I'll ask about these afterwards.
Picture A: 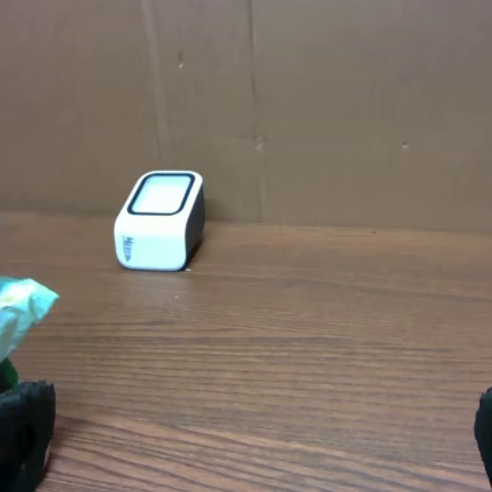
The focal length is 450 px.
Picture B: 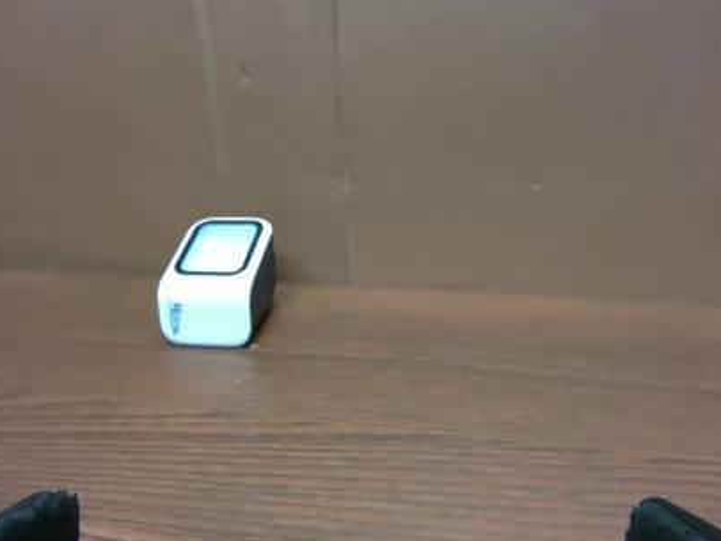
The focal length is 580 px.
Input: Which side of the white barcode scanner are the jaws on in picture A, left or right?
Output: right
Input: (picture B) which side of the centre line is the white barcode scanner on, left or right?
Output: left
